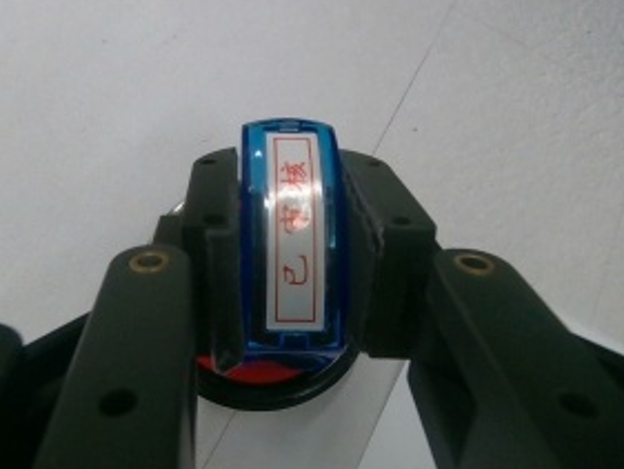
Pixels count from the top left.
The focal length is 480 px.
Query: Depth to pixel <320, 387>, please. In cm, please. Format: JSON
Result: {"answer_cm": 13.5}
Query: Depth to pixel <278, 38>, please. In cm, please. Format: JSON
Result: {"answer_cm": 18.7}
Query: Depth to pixel <272, 318>, please. In cm, please. Format: JSON
Result: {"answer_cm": 9.4}
Query: Depth to pixel <371, 345>, please. In cm, please. Format: JSON
Result: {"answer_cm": 9.2}
